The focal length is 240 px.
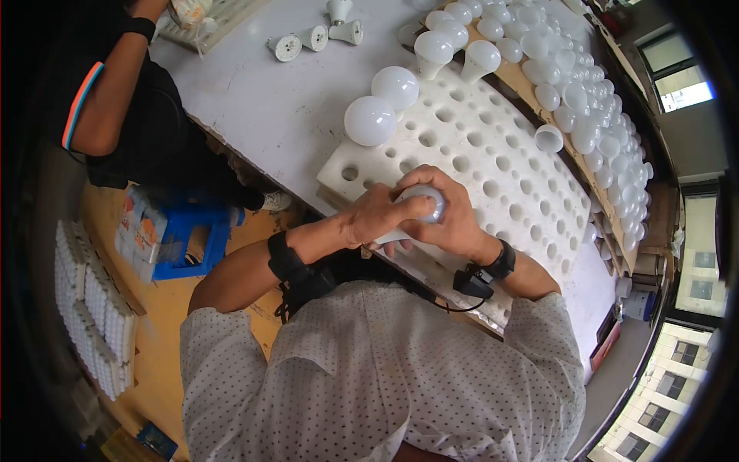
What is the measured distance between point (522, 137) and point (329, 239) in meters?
0.428

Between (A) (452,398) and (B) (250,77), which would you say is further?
(B) (250,77)

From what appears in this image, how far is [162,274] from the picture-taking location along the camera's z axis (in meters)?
0.540

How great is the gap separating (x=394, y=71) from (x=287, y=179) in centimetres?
25.5

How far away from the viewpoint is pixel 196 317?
195mm

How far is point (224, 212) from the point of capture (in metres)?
0.840

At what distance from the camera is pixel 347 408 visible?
0.154 metres

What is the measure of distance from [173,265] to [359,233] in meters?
0.778

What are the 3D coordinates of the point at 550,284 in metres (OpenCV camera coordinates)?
(0.276, 0.090, 0.288)

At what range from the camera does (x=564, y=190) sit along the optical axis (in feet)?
1.340

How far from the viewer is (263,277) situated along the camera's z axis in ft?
0.800

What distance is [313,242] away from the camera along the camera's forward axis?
25.6cm

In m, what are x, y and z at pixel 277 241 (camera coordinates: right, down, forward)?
(-0.114, 0.016, 0.259)

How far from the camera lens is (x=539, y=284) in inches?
11.22

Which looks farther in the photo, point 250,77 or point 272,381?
point 250,77

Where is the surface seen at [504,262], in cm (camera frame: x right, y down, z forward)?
(17.0, 4.6, 27.6)

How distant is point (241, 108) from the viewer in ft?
1.261

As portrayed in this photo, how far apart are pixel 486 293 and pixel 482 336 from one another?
7.3 cm

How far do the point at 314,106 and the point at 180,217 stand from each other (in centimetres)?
61.9

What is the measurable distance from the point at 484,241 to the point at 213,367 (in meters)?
0.332

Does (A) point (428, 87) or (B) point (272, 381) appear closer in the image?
(B) point (272, 381)
